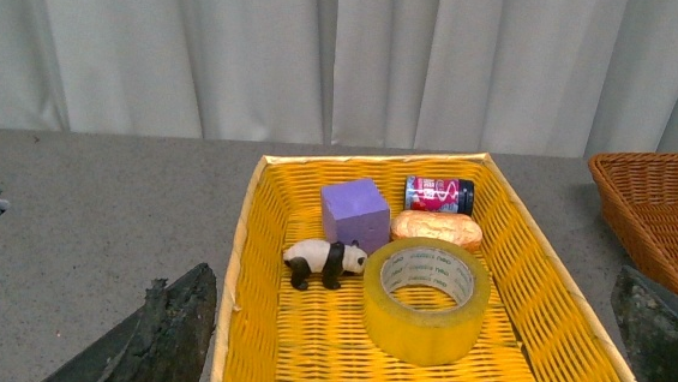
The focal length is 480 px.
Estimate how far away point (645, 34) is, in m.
0.66
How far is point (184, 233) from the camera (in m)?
0.54
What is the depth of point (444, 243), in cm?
45.7
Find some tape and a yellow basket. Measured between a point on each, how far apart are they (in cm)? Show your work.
Tape: at (421, 336), depth: about 38.1 cm
Yellow basket: at (544, 371), depth: about 39.2 cm
Gap in the image plane: about 10.7 cm
Depth gap = 39.2 - 38.1 = 1.1 cm
Straight-line distance = sqrt(gap in the image plane^2 + depth gap^2) = sqrt(10.7^2 + 1.1^2) = 10.8 cm
